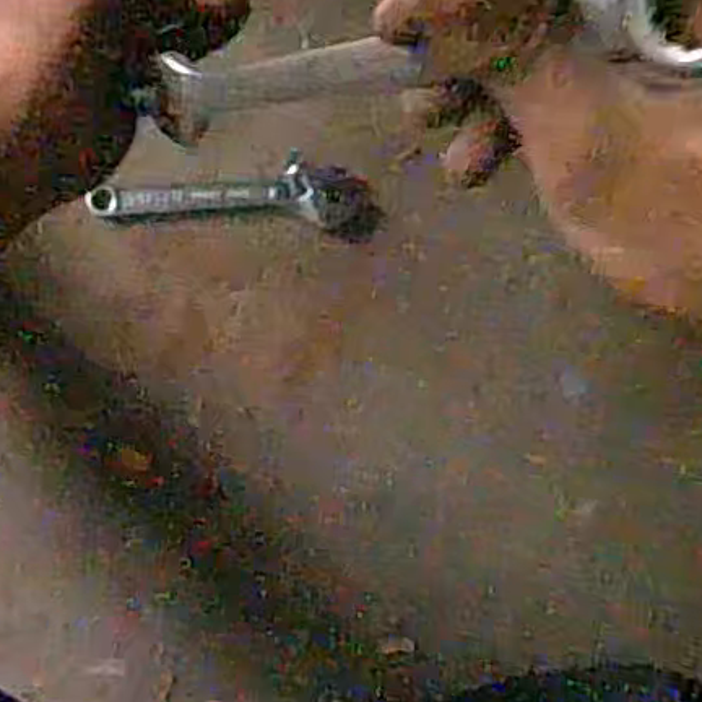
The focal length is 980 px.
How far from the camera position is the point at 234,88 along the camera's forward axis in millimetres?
555

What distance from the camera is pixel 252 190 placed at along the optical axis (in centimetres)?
57.5

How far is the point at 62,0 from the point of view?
0.292 metres

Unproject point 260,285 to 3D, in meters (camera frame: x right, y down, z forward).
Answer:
(-0.055, -0.039, 0.584)

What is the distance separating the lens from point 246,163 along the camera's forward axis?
1.874 ft

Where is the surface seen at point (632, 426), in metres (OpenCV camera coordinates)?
(0.103, 0.029, 0.375)

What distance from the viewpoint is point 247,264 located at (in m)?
0.581

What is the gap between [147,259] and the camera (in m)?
0.572

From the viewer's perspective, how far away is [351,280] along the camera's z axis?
578 millimetres

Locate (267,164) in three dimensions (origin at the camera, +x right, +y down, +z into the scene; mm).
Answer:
(-50, -106, 572)

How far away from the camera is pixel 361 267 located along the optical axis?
0.576 meters

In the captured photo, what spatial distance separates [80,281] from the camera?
56.1cm
